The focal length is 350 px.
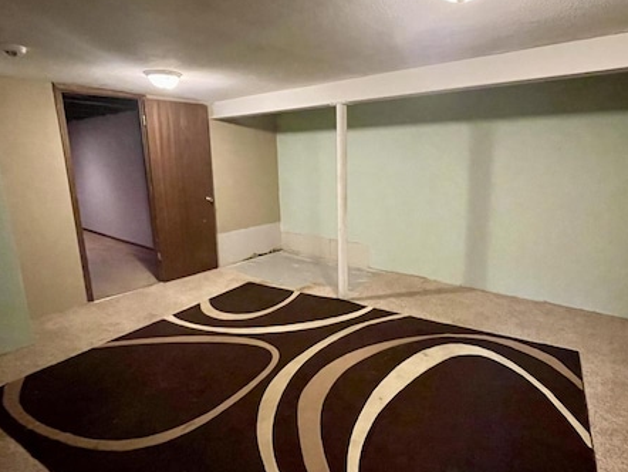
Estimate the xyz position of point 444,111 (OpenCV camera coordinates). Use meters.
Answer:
(1.51, -1.43, 3.86)

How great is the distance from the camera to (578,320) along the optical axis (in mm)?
3046

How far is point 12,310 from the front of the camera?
10.1 ft

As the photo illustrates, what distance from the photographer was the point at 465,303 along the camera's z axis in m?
3.53

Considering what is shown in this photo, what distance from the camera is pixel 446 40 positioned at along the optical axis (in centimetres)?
227

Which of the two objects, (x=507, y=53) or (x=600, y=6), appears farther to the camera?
(x=507, y=53)

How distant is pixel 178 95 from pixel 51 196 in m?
1.75

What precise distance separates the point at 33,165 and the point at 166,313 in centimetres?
188

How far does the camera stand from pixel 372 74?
3.26 metres

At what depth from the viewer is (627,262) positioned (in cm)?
296

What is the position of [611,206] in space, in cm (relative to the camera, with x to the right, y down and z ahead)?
(273, -27, 298)

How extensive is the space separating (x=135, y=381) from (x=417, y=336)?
2.15 metres

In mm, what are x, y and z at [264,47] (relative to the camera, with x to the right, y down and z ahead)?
(-331, -1332, 2464)

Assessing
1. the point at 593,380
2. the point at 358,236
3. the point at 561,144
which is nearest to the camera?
the point at 593,380

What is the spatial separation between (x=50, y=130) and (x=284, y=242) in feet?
11.0

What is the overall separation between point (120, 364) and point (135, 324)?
0.70 metres

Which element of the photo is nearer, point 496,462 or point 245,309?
point 496,462

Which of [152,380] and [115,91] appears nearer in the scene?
[152,380]

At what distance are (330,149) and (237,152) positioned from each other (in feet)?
4.48

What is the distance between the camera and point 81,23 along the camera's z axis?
2065 millimetres

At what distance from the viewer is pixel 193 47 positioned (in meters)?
2.47

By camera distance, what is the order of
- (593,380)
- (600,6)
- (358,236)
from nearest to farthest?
(600,6) → (593,380) → (358,236)

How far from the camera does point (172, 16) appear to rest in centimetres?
195
